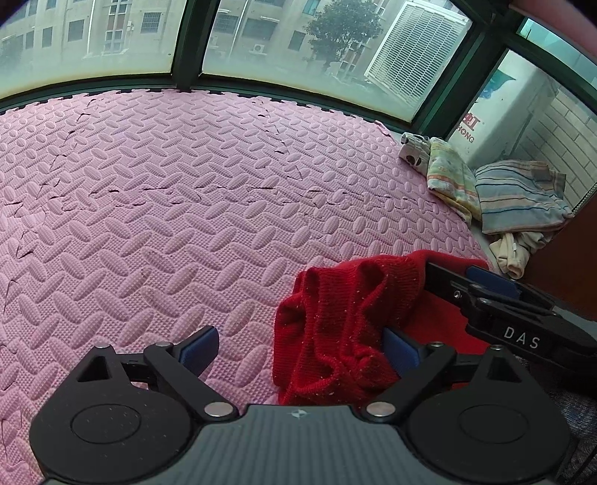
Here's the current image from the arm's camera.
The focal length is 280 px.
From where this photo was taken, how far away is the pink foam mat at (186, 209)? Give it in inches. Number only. 9.4
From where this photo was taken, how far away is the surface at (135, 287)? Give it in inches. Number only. 7.0
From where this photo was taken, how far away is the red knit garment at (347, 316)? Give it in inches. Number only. 5.4
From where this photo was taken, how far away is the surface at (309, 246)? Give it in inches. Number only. 10.3
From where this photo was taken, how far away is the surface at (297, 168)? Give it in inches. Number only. 13.3
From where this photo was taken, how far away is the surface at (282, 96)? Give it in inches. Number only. 19.3
